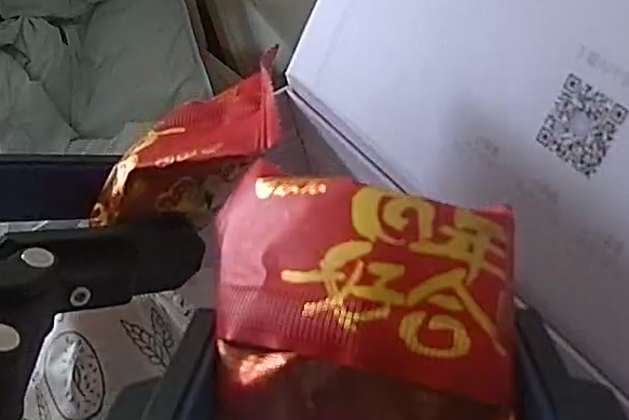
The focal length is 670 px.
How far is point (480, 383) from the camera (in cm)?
9.2
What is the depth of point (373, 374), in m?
0.091
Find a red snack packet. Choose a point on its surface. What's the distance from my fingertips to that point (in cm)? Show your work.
Where the fingertips would meet: at (368, 335), depth ≈ 12.9 cm
Red snack packet: at (366, 308), depth ≈ 9.4 cm
Forward = object depth - fingertip depth = 9.4 - 12.9 = -3.5 cm
Right of the fingertips ≈ -0.1 cm
Down from the fingertips ≈ -1.4 cm
Straight-line distance = sqrt(forward^2 + right^2 + down^2) = sqrt((-3.5)^2 + (-0.1)^2 + (-1.4)^2) = 3.8 cm
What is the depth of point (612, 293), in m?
0.142
